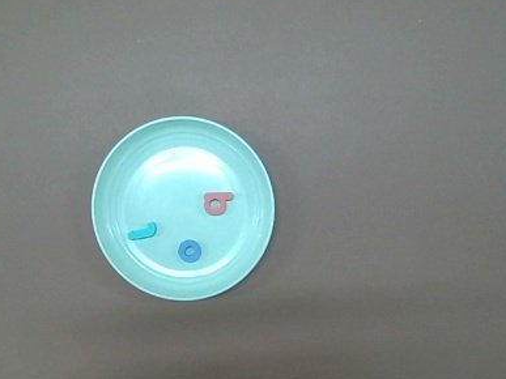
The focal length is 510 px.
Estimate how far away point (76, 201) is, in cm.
57.0
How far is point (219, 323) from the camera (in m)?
0.588
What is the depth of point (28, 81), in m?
0.551
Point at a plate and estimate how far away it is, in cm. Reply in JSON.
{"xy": [183, 200], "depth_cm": 56.5}
